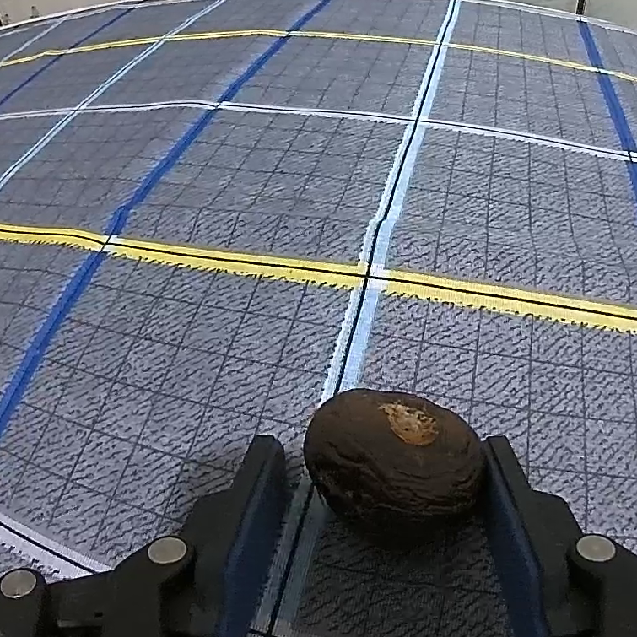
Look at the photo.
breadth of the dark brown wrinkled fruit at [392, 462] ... 3.3 centimeters
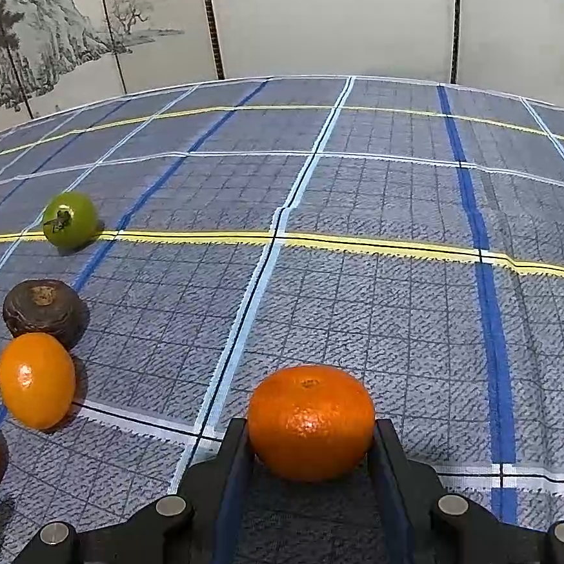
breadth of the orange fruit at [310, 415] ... 3.5 centimeters
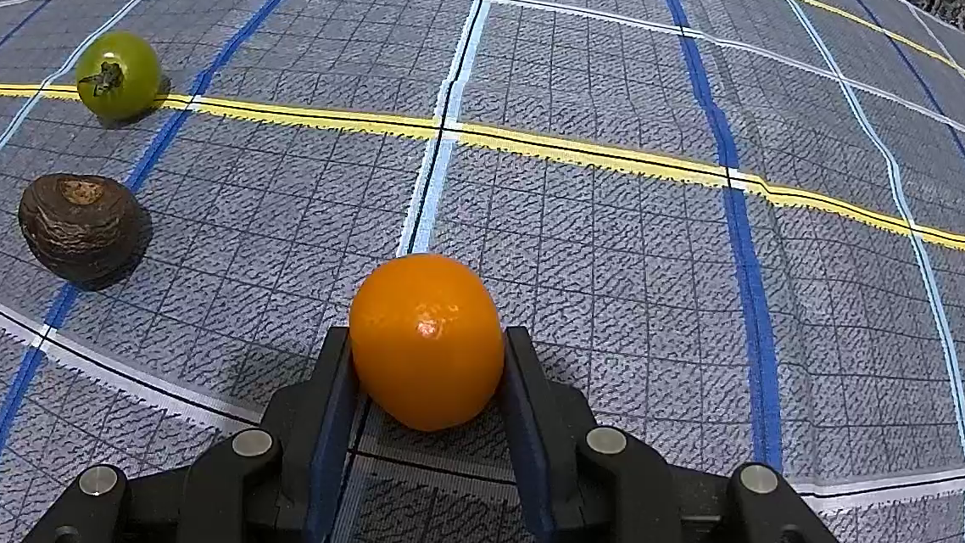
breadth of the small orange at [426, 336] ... 3.1 centimeters
